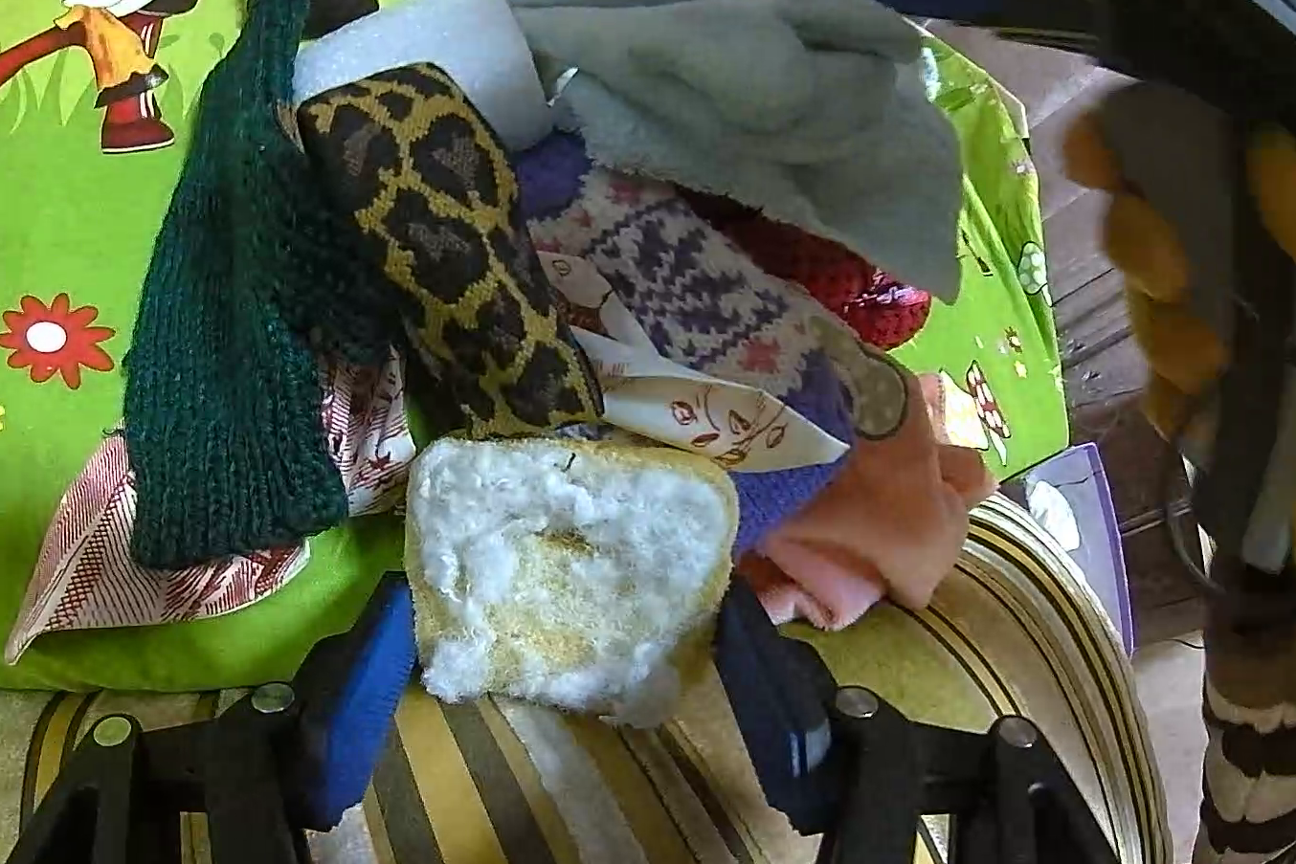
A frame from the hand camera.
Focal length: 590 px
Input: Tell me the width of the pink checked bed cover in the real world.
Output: No pink checked bed cover in view.
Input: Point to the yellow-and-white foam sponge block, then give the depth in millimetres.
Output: 569,571, 105 millimeters
